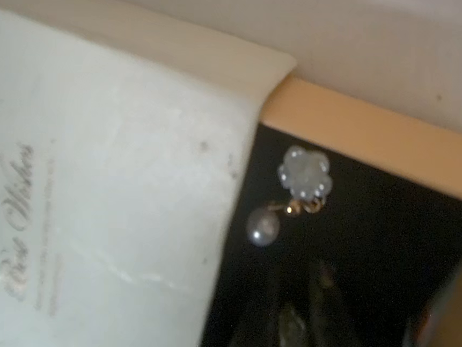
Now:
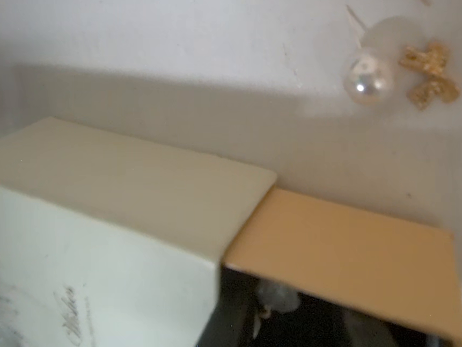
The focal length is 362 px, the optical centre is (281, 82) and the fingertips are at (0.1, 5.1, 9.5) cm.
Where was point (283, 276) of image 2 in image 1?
[325, 142]
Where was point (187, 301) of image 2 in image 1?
[202, 164]
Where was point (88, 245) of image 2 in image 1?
[72, 84]
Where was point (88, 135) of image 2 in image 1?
out of view
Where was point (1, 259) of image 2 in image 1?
out of view
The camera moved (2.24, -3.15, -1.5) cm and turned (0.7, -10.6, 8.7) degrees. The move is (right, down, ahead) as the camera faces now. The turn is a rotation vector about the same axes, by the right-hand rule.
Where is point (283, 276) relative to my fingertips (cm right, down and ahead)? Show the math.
Same point in image 1: (325, 142)
Lens distortion: small
Corrected for the turn = (325, 142) rotated by (-0.7, 10.6, -8.7) degrees = (405, 136)
Parallax in y = 136 - 276 = -140 px
Pixels from centre = 136 - 82 = 54 px
Depth = (focal length * move down - pixels from centre * move ahead) / parallax = (362 * (-3.15) - 54 * (-1.5)) / (-140) = (-1140.3 - (-81)) / (-140) = -1059.3 / (-140) = 7.6 cm
Right of the camera ≈ 0.0 cm
Down from the camera ≈ 3.8 cm
From the fingertips = (right, down, depth) - fingertips = (0.0, 3.8, 7.6) - (0.1, 5.1, 9.5) = (-0.1, -1.3, -1.9) cm
Would closing now pinch that exact spot? no
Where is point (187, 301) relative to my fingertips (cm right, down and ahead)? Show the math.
Same point in image 1: (202, 164)
Lens distortion: small
Corrected for the turn = (202, 164) rotated by (-0.7, 10.6, -8.7) degrees = (283, 173)
Parallax in y = 173 - 301 = -128 px
Pixels from centre = 173 - 82 = 91 px
Depth = (focal length * move down - pixels from centre * move ahead) / parallax = (362 * (-3.15) - 91 * (-1.5)) / (-128) = (-1140.3 - (-136.5)) / (-128) = -1003.8 / (-128) = 7.8 cm
Right of the camera ≈ -2.0 cm
Down from the camera ≈ 4.4 cm
From the fingertips = (right, down, depth) - fingertips = (-2.0, 4.4, 7.8) - (0.1, 5.1, 9.5) = (-2.1, -0.7, -1.7) cm
Would closing now pinch that exact spot? maybe
